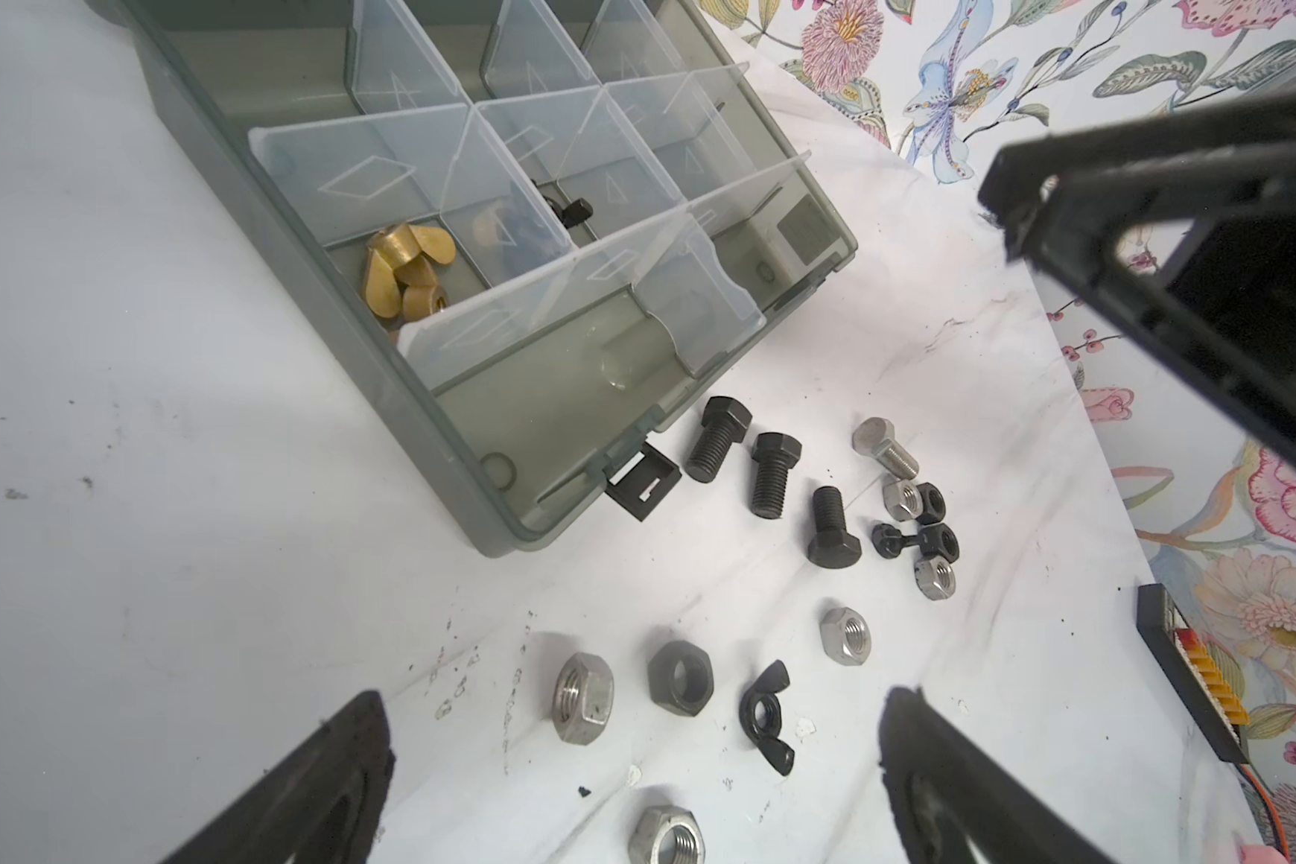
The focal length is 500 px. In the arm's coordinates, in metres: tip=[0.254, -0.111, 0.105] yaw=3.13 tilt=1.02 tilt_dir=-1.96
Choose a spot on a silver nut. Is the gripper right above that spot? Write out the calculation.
Silver nut: pixel (666, 842)
Spot straight below the gripper: (483, 710)
Error right in the image ≈ 0.067 m
Error up in the image ≈ -0.040 m
Image right, in the arm's axes = (cos(yaw), sin(yaw)) = (cos(3.13), sin(3.13)) = (-1.000, 0.012)
Image up, in the arm's axes = (-sin(yaw), cos(yaw)) = (-0.012, -1.000)
Move = error right × image right + error up × image up = 0.067 × (-1.000, 0.012) + (-0.040) × (-0.012, -1.000) = (-0.067, 0.041) m
Target = tip + move = (0.254, -0.111) + (-0.067, 0.041) = (0.187, -0.070) m
Distance to move = √((-0.067)² + 0.041²) = 0.079 m
Lined up (within 0.02 m)? 0.079 ≥ 0.02, so no
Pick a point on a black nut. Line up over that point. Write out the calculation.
Black nut: pixel (681, 668)
Spot straight below the gripper: (483, 710)
Error right in the image ≈ 0.074 m
Error up in the image ≈ 0.013 m
Image right, in the arm's axes = (cos(yaw), sin(yaw)) = (cos(3.13), sin(3.13)) = (-1.000, 0.012)
Image up, in the arm's axes = (-sin(yaw), cos(yaw)) = (-0.012, -1.000)
Move = error right × image right + error up × image up = 0.074 × (-1.000, 0.012) + 0.013 × (-0.012, -1.000) = (-0.074, -0.012) m
Target = tip + move = (0.254, -0.111) + (-0.074, -0.012) = (0.180, -0.123) m
Distance to move = √((-0.074)² + (-0.012)²) = 0.075 m
Lined up before the move (within 0.02 m)? 0.075 ≥ 0.02, so no
